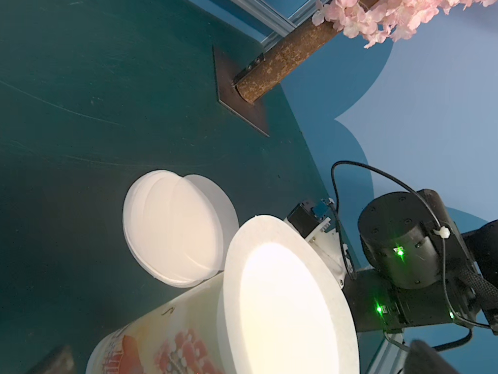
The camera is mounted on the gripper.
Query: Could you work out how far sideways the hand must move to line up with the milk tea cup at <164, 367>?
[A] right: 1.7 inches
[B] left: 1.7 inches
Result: B
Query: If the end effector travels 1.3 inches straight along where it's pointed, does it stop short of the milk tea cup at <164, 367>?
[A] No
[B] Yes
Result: B
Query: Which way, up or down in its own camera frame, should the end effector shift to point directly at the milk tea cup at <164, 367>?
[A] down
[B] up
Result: A
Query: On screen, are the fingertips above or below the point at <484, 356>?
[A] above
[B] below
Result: A
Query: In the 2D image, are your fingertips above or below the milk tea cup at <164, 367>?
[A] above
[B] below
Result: A
